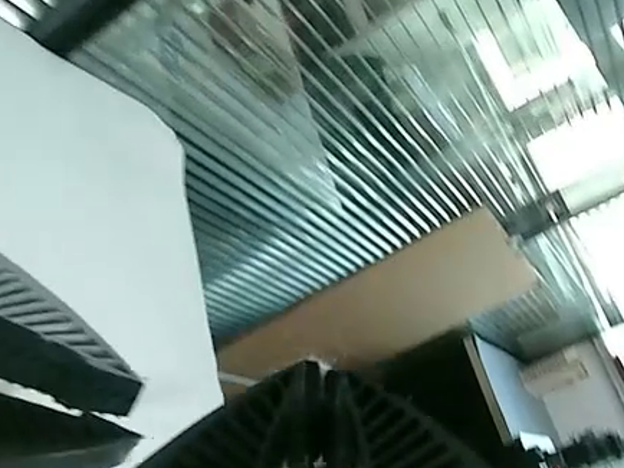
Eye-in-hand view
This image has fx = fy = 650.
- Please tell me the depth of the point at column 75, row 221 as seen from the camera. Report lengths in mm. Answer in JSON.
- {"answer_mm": 671}
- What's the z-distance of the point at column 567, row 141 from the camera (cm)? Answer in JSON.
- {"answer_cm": 119.6}
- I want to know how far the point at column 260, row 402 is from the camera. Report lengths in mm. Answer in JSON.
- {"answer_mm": 116}
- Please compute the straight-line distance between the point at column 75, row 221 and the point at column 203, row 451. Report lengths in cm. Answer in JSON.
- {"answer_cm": 61.3}
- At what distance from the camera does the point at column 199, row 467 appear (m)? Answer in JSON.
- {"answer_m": 0.098}
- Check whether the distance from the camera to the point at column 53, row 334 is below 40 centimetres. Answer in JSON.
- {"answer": true}
